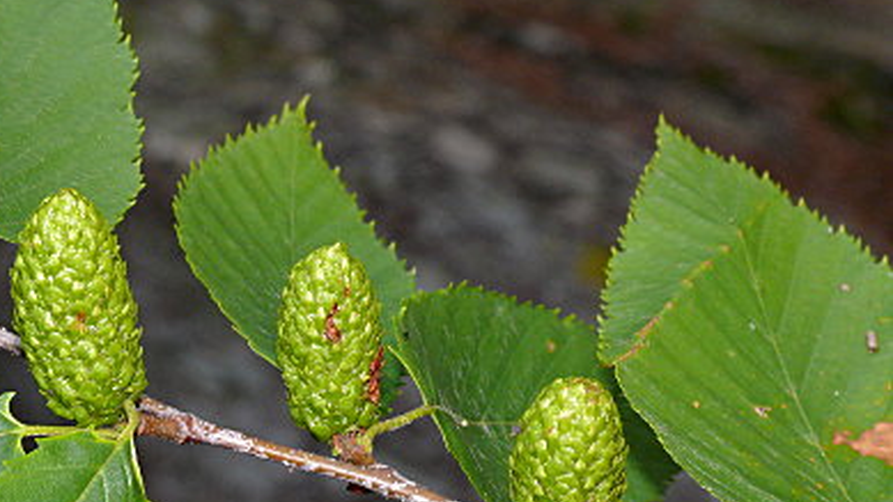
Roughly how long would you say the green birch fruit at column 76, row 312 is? Probably 26 millimeters.
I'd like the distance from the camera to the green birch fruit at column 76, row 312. 212 millimeters or so.
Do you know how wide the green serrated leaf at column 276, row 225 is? Around 23 millimeters, I'd say.
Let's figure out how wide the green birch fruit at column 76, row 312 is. Just about 14 millimeters.
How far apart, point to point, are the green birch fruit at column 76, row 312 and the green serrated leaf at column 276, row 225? Somewhere around 53 millimeters.
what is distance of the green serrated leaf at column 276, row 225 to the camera Maybe 259 millimeters.
